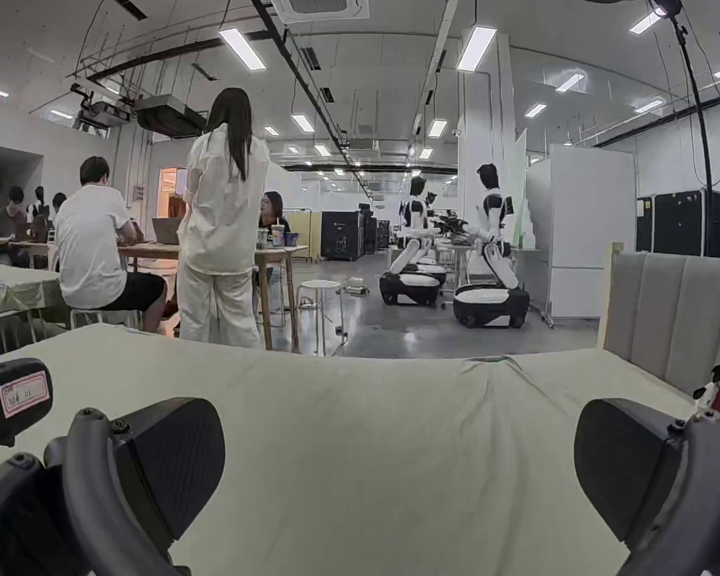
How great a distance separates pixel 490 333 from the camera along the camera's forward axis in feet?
8.408

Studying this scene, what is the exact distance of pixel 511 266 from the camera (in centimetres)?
299.0

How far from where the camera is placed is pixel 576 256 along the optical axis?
251.3 centimetres

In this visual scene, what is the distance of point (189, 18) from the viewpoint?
3391 millimetres

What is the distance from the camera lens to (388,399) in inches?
28.19

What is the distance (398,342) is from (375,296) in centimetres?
166.3

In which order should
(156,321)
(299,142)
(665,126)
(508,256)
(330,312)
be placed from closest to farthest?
(156,321), (508,256), (330,312), (665,126), (299,142)

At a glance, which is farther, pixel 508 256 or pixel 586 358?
pixel 508 256

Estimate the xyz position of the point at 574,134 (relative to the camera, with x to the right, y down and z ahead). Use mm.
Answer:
(4895, -3436, 5491)

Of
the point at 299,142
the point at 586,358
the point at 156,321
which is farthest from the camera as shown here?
the point at 299,142

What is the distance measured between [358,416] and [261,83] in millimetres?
7323

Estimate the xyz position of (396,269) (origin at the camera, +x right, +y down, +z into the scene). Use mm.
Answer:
(430, -220, 3701)

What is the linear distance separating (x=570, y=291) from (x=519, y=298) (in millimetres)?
611

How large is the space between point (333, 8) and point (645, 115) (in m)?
7.085

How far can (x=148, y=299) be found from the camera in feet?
5.365

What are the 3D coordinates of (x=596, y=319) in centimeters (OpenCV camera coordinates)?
(237.4, 40.2, 260.8)

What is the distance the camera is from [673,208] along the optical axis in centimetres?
240.6

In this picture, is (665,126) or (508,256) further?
(665,126)

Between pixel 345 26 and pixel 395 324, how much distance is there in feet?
17.874

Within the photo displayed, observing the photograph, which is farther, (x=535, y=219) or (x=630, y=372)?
(x=535, y=219)

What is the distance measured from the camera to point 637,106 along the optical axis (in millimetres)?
4446

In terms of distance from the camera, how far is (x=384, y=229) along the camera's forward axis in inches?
290.92

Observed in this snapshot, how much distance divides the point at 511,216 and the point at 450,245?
803 millimetres
